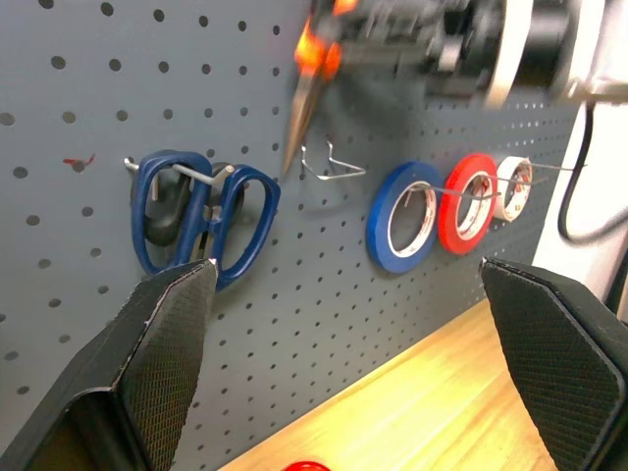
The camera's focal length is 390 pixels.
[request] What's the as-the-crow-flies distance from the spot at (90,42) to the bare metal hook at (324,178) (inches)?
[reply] 6.7 inches
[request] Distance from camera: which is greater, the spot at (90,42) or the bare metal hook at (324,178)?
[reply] the bare metal hook at (324,178)
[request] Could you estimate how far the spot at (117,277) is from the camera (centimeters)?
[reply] 22.6 centimeters
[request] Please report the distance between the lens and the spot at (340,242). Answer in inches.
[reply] 13.6 inches
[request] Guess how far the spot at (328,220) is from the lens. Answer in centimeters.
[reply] 32.5 centimeters
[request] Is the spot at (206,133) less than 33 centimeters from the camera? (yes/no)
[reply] yes
